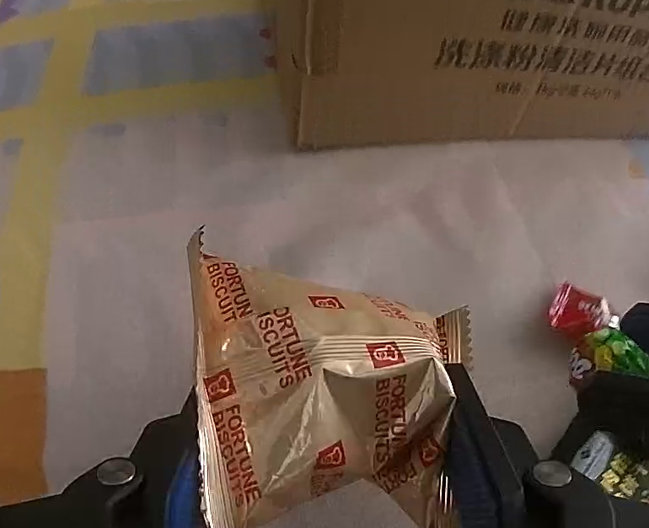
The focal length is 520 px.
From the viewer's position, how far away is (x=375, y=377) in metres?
0.102

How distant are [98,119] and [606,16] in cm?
22.6

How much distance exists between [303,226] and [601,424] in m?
0.127

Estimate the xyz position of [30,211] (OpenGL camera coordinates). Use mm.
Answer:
(-124, 21, -192)

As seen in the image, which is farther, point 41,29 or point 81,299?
point 41,29

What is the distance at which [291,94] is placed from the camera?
198 millimetres

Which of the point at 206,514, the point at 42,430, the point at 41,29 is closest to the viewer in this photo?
the point at 206,514

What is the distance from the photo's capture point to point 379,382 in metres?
0.102

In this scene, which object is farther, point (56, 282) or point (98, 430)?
point (56, 282)

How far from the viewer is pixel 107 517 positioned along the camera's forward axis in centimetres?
6.8

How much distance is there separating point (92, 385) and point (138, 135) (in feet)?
0.375

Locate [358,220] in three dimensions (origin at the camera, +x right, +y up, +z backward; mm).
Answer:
(13, 17, -201)

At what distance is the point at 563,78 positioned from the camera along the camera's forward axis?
0.636 feet

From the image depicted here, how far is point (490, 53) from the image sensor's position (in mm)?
178

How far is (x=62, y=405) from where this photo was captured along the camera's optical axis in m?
0.154

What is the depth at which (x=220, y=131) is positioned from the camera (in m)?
0.220

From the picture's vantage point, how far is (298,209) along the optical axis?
20.2 centimetres

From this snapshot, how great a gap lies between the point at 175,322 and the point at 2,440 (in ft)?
0.251

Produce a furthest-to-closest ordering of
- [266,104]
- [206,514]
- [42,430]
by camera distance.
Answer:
[266,104]
[42,430]
[206,514]

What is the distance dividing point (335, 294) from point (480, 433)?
0.045 metres

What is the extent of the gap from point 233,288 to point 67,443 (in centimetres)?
9.1

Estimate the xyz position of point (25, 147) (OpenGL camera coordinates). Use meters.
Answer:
(-0.140, 0.053, -0.210)

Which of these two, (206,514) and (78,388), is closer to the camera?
(206,514)
